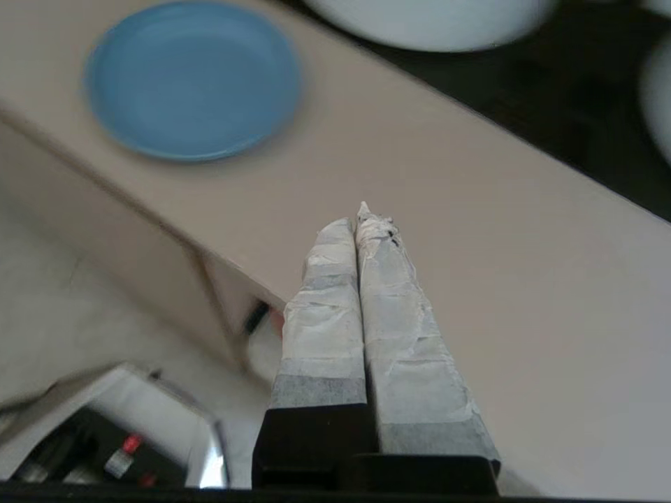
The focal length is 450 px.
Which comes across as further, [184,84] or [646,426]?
[184,84]

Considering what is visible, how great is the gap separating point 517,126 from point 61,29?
0.480m

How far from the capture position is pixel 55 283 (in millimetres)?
1277

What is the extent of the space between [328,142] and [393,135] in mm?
65

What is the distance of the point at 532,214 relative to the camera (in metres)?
0.424

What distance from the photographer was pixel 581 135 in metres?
0.466

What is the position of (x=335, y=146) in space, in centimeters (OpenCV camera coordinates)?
(0.1, -10.1, 43.2)

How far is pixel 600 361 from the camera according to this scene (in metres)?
0.376

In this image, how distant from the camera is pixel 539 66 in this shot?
496 millimetres

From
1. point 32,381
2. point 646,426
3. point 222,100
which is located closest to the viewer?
point 646,426

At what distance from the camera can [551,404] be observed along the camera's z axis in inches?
14.07

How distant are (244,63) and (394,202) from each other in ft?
0.695

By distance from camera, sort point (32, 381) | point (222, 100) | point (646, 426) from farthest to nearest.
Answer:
1. point (32, 381)
2. point (222, 100)
3. point (646, 426)

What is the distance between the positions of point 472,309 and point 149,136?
1.066 ft

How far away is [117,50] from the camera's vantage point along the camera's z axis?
42.6cm

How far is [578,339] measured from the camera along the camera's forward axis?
0.382 m

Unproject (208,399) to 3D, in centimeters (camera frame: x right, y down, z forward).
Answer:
(-33.8, 39.6, 118.9)

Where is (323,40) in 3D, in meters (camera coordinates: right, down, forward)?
(-0.013, -0.227, 0.484)

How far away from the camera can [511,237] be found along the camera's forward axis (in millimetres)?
412

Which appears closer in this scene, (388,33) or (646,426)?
(646,426)

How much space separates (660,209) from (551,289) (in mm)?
150

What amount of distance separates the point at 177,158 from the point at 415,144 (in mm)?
223

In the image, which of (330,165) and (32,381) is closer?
(330,165)
